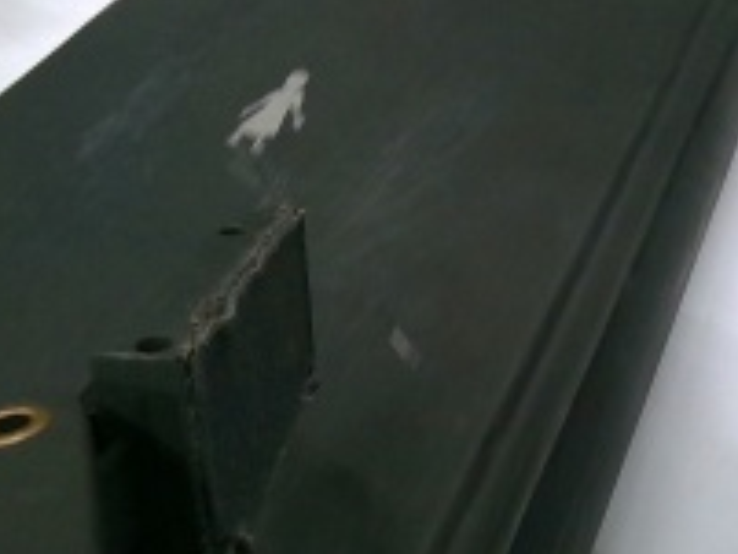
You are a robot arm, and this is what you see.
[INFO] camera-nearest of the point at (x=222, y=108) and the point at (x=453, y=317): the point at (x=453, y=317)
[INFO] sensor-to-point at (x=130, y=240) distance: 5.5 inches
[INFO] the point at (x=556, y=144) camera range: 5.7 inches
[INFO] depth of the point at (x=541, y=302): 4.9 inches
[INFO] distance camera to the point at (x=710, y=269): 6.6 inches
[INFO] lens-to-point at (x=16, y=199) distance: 6.5 inches
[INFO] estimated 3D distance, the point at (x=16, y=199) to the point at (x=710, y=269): 5.6 inches
